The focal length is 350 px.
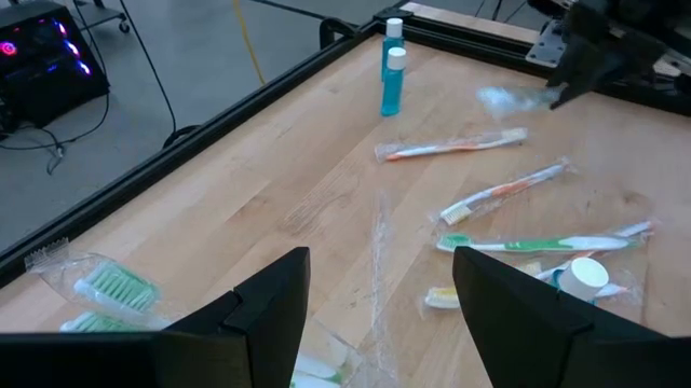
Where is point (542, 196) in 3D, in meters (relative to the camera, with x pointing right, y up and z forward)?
(0.220, 0.001, 0.394)

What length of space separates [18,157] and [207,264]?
220.7cm

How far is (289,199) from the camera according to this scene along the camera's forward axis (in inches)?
15.60

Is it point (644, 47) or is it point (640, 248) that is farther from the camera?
point (640, 248)

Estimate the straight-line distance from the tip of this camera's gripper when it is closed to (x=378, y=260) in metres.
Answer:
0.24

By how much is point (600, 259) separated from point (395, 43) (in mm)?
378

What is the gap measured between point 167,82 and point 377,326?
252.2cm

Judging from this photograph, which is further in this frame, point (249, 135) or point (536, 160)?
point (249, 135)

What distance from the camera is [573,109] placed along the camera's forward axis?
1.670 feet

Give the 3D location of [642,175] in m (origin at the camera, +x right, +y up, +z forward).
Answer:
(0.354, 0.027, 0.416)

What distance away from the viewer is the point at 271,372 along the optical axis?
0.234 feet

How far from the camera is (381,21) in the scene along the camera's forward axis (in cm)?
68.3

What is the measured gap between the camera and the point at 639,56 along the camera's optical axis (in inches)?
10.87

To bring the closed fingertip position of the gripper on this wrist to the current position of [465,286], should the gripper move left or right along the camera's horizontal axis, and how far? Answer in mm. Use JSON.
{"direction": "right", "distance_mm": 22}

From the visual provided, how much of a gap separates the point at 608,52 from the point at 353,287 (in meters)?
0.30

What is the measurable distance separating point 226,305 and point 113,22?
12.695 feet

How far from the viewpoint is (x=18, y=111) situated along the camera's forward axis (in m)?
2.01

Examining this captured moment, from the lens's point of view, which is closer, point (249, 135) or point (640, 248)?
point (640, 248)

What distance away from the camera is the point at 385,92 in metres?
0.48

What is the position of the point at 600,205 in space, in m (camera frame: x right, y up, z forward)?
(0.280, -0.009, 0.385)

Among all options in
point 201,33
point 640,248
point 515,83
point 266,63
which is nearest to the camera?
point 640,248

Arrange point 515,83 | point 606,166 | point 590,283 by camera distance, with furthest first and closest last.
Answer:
point 515,83 → point 606,166 → point 590,283

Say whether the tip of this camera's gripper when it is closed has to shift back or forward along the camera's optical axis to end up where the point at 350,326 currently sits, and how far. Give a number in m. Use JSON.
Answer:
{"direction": "forward", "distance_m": 0.190}

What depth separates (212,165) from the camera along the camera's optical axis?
0.44 meters

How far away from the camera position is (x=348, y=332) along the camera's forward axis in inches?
11.61

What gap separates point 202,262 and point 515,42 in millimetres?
619

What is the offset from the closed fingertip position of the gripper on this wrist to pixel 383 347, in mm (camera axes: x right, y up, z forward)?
(19, -104, 177)
